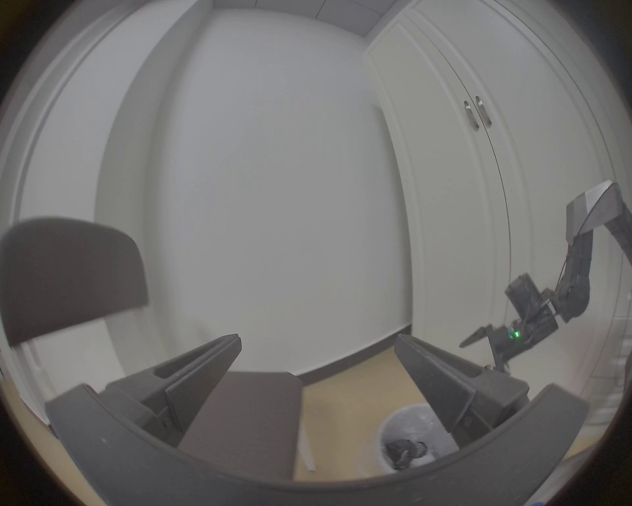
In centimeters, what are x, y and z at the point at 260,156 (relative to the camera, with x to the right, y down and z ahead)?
(-23.3, -40.8, 64.4)

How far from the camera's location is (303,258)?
0.713 metres

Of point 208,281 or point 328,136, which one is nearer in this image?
point 208,281

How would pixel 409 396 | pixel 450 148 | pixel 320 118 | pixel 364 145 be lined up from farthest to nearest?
pixel 364 145 > pixel 320 118 > pixel 409 396 > pixel 450 148

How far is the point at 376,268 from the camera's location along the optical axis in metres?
0.870

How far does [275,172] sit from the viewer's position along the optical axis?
668 mm

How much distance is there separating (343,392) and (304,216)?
83.4 centimetres

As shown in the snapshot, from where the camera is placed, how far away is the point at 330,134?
0.779 metres

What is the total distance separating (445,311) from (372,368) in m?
0.508

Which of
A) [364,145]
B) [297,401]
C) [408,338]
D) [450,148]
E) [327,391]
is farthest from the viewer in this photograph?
[364,145]

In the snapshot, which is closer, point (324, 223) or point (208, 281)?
point (208, 281)

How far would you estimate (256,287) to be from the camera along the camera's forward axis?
636 millimetres

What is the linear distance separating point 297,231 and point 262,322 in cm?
40.1

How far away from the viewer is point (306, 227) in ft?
2.359

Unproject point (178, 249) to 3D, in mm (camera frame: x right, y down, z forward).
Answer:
(-506, -14, 523)

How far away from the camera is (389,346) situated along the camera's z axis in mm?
902

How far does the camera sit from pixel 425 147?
20.77 inches

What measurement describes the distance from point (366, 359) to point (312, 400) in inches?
14.91

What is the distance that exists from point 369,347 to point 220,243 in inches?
35.51

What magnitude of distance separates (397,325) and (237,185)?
1.143 metres

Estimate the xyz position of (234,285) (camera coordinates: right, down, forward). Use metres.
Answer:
(-0.310, 0.123, 0.603)

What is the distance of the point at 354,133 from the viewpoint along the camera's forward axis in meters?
0.840

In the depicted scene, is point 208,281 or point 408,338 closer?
point 408,338
